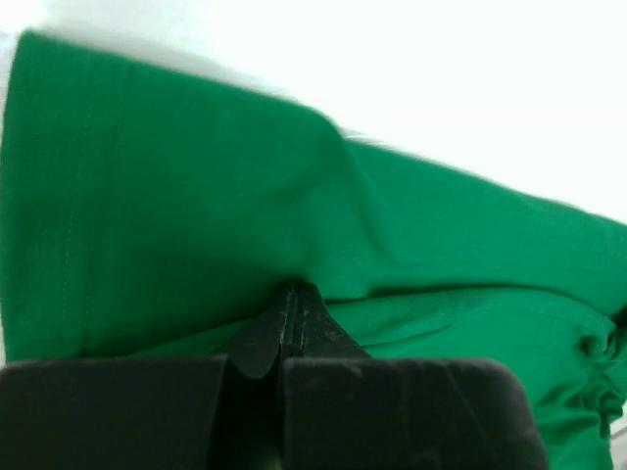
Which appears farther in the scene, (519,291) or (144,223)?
(519,291)

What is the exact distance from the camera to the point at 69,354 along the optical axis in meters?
0.12

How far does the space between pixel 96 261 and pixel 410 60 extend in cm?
11.5

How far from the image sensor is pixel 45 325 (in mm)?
116

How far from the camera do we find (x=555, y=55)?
5.78 inches

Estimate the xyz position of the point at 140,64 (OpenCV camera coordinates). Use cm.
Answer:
(-4.2, -4.2, 9.1)

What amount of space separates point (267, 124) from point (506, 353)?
22.0cm

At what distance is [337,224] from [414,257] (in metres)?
0.04

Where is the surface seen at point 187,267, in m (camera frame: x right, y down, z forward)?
(-0.042, 0.009, 0.126)

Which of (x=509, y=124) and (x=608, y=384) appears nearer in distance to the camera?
(x=509, y=124)

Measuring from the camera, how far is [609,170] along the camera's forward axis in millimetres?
205

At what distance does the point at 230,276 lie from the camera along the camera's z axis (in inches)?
5.31

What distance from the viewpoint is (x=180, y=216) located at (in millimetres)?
116

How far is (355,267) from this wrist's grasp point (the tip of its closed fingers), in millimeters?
23

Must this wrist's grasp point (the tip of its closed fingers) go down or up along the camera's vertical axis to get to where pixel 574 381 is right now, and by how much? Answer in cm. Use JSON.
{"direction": "down", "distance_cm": 10.1}

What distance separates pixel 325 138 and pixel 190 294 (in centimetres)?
7.0

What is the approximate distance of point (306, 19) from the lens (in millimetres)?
103

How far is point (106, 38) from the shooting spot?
3.41 inches

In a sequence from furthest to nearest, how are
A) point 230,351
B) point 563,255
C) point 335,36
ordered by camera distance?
1. point 563,255
2. point 335,36
3. point 230,351

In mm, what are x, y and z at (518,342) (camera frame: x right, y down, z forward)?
(130, 65, 244)

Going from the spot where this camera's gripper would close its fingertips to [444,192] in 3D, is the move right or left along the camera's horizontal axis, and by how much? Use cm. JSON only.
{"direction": "right", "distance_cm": 5.8}

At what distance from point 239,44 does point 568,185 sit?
179mm

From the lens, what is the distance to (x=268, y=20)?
0.325 ft

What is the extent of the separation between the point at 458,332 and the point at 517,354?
81 millimetres

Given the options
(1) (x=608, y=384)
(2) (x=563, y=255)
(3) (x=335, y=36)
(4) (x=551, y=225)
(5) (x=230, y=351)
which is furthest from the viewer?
(1) (x=608, y=384)

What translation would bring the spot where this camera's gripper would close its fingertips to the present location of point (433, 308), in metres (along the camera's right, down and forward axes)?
(0.062, 0.016, 0.033)

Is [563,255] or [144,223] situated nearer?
[144,223]
